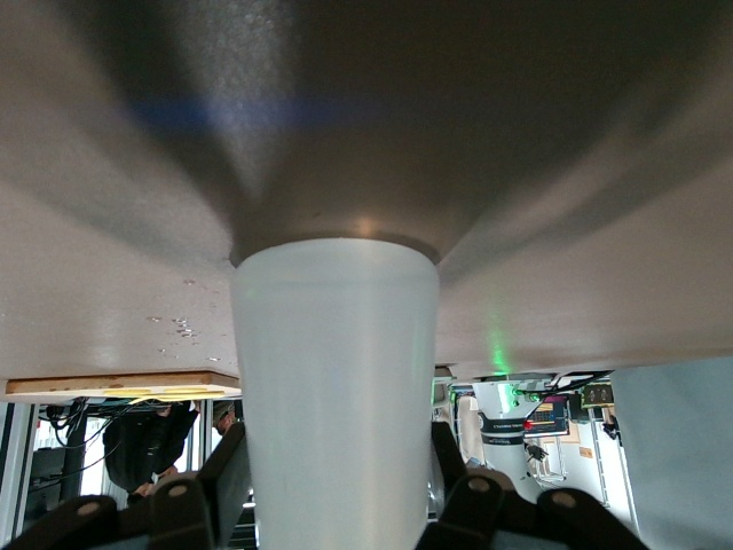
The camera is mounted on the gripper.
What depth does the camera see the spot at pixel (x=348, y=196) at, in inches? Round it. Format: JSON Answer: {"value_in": 4}
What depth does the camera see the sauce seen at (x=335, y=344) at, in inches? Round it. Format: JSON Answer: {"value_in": 5}
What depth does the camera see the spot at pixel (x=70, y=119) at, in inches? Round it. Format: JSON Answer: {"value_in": 3}
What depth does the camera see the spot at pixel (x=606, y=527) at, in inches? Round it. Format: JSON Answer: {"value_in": 4}
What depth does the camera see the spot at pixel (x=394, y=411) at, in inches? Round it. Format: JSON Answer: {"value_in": 5}
